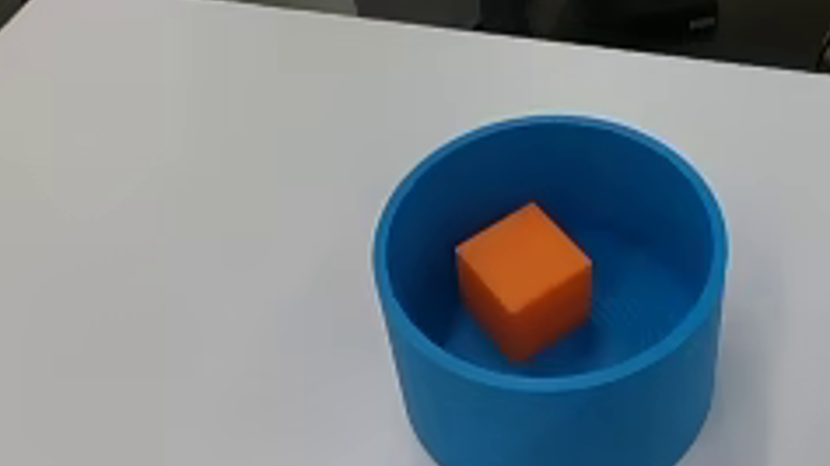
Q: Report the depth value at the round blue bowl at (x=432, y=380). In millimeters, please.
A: 464 mm
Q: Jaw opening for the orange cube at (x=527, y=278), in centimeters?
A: 6.6 cm
